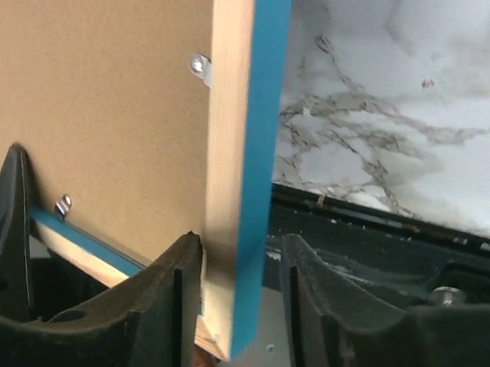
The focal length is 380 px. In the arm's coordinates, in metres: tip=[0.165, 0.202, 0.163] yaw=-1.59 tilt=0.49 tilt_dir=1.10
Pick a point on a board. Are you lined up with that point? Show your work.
Board: at (69, 52)
Going straight down, the gripper lands at: (242, 241)
Gap right in the picture ≈ -0.103 m
Gap up in the picture ≈ 0.053 m
Picture right, in the arm's axes = (cos(yaw), sin(yaw)) = (cos(-1.59), sin(-1.59)) = (-0.019, -1.000)
Picture up, in the arm's axes = (-sin(yaw), cos(yaw)) = (1.000, -0.019)
Move = gap right × picture right + gap up × picture up = -0.103 × (-0.019, -1.000) + 0.053 × (1.000, -0.019) = (0.055, 0.102) m
Target = tip + move = (0.165, 0.202) + (0.055, 0.102) = (0.220, 0.304) m
Length of the move = √(0.055² + 0.102²) = 0.116 m
Lined up (within 0.02 m)? 0.116 ≥ 0.02, so no
